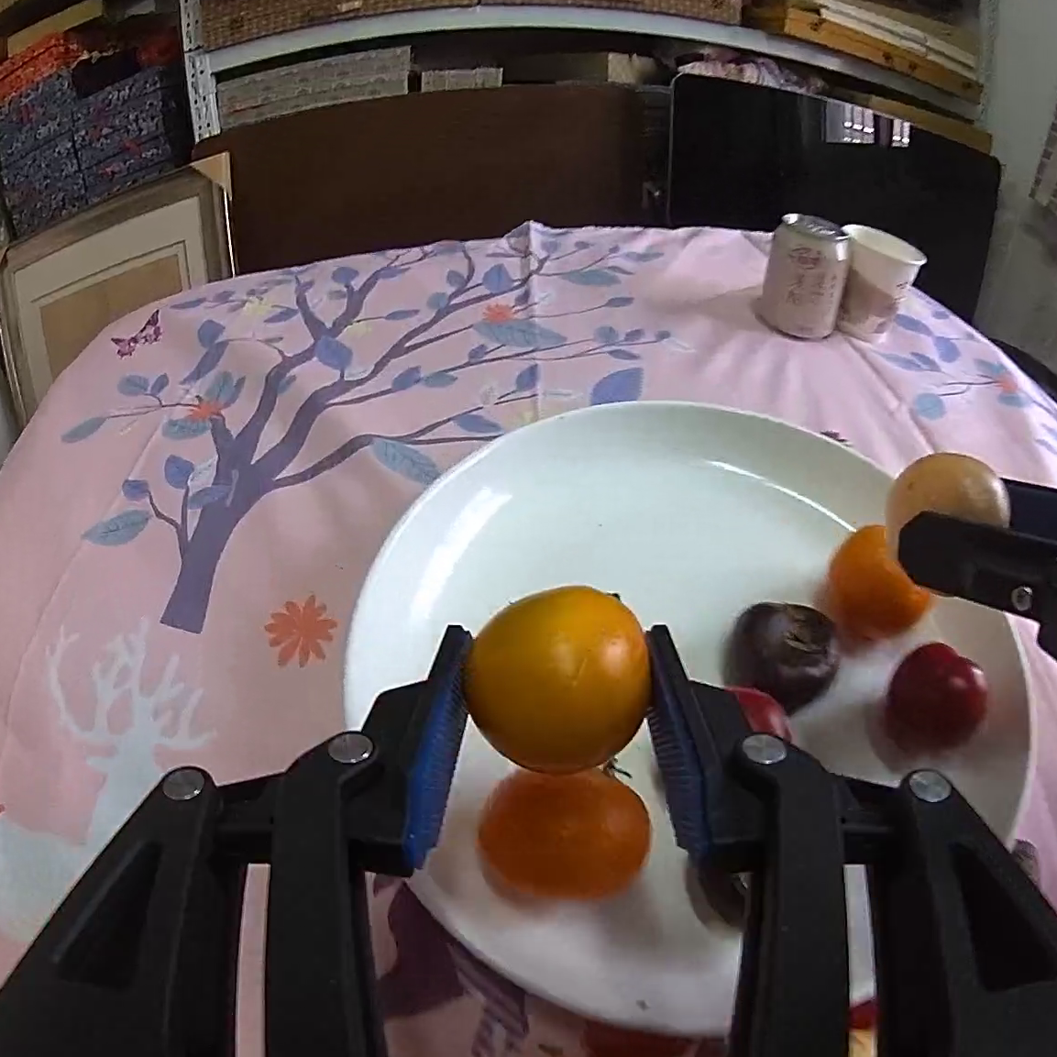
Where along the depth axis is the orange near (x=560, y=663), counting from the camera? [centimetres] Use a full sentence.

In this image, the depth of the orange near (x=560, y=663) is roughly 9.7 cm.

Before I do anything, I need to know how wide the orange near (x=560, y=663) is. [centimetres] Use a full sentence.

The orange near (x=560, y=663) is roughly 3.5 cm across.

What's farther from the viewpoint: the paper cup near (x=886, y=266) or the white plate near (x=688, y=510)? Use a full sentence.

Between the paper cup near (x=886, y=266) and the white plate near (x=688, y=510), the object deeper in the scene is the paper cup.

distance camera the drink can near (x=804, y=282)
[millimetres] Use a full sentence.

The drink can near (x=804, y=282) is at a depth of 372 mm.

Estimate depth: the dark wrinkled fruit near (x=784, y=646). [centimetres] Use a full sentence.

The z-distance from the camera to the dark wrinkled fruit near (x=784, y=646) is 17.9 cm.

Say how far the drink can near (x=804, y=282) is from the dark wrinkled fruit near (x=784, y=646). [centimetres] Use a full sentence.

From the drink can near (x=804, y=282) to the dark wrinkled fruit near (x=784, y=646) it is 31.0 cm.

